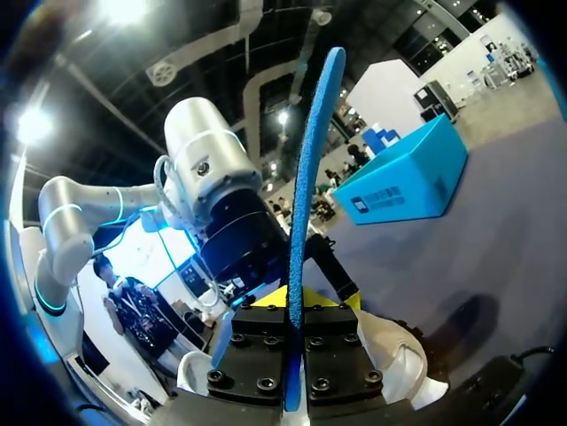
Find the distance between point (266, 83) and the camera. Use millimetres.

4851 millimetres.

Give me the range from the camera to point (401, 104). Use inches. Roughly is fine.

169 inches.

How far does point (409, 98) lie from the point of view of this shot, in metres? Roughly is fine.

4.02 metres.

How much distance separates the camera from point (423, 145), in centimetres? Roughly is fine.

29 centimetres.

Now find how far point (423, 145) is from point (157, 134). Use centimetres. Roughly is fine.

611 centimetres.

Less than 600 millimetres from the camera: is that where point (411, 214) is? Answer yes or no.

Yes.

